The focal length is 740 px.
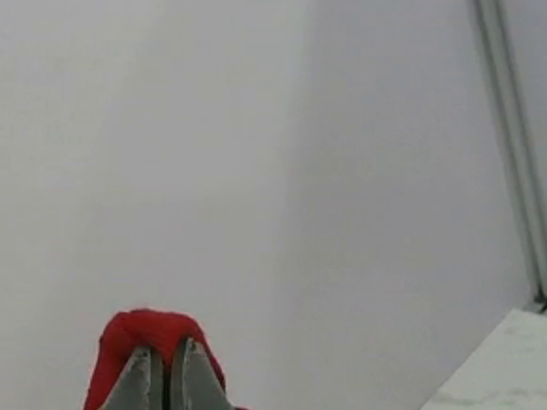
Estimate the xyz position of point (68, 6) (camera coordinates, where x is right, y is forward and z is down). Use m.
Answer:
(-0.167, 0.597, -0.161)

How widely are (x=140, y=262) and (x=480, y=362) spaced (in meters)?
0.563

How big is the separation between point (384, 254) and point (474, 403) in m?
0.244

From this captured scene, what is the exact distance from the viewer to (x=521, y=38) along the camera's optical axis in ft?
3.085

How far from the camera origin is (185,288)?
71.1 cm

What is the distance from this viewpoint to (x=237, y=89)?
0.722 meters

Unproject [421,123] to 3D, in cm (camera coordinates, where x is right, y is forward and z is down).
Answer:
(17.2, 91.0, -9.4)

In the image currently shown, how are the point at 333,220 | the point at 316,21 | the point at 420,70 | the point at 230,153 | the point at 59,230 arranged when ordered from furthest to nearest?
the point at 420,70
the point at 333,220
the point at 316,21
the point at 230,153
the point at 59,230

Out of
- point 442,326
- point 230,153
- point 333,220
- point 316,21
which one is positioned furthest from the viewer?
point 442,326

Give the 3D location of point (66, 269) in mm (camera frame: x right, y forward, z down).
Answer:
(-180, 623, 56)

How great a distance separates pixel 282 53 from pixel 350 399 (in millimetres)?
419

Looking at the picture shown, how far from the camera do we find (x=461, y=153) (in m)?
0.970

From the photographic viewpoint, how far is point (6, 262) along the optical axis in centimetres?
58.6

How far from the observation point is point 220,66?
2.318 feet

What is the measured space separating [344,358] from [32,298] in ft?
1.347

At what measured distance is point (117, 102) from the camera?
63.8 centimetres

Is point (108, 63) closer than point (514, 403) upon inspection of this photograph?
Yes

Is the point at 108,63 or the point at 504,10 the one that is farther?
the point at 504,10

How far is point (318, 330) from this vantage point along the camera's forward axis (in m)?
0.842

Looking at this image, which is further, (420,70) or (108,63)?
(420,70)

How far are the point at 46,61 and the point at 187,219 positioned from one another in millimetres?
199

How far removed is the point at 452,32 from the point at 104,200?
0.496 meters

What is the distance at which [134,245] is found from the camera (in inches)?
26.26
